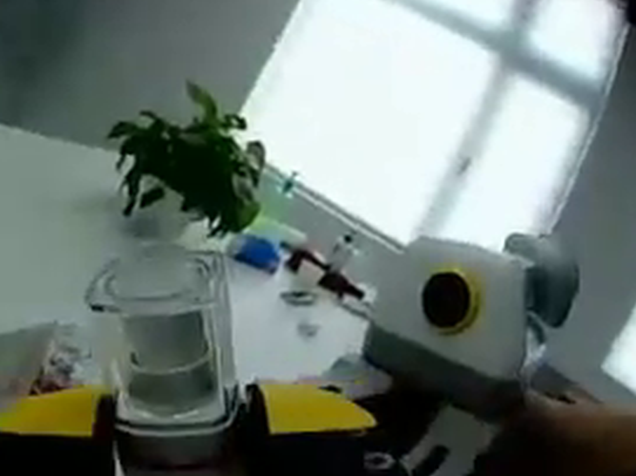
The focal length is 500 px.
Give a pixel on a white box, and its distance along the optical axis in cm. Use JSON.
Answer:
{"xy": [31, 359], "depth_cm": 26.3}

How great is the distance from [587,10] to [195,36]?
2336 mm

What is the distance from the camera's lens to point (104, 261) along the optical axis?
85.8 cm

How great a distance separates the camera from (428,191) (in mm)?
2552

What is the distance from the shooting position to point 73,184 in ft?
3.75

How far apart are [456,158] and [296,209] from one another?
896 mm

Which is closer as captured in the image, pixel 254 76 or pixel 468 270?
pixel 468 270

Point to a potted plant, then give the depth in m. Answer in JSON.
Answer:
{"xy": [191, 165], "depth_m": 1.057}

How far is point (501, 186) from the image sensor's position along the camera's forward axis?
2.46 m

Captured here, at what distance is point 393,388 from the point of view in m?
0.22

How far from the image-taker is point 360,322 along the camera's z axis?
1.50 m

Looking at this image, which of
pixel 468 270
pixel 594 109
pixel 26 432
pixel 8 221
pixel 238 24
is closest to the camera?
pixel 26 432

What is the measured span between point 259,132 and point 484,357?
8.661 ft

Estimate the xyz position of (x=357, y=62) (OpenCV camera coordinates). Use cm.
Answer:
(24.6, -93.4, 258.9)

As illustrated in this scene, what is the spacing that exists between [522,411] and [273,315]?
0.93 meters

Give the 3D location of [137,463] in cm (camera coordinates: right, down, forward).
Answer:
(-3.4, 4.9, 9.3)

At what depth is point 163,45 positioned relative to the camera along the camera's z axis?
272.0 centimetres

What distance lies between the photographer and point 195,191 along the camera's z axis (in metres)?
1.08

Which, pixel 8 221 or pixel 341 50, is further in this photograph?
pixel 341 50
